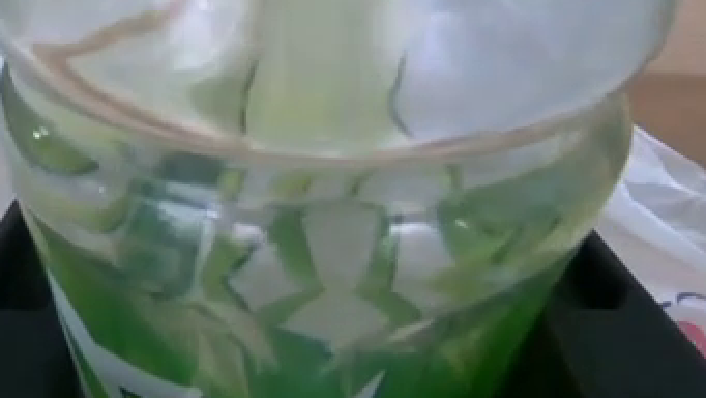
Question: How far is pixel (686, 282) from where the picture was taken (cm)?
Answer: 19.4 cm

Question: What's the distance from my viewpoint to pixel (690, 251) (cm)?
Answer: 19.2 cm

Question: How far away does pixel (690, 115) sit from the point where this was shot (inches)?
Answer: 13.8 in

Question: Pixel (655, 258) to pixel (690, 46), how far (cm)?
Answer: 22.3 cm

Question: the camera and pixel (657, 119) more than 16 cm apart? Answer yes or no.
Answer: yes

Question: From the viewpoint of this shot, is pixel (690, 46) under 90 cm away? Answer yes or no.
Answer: yes

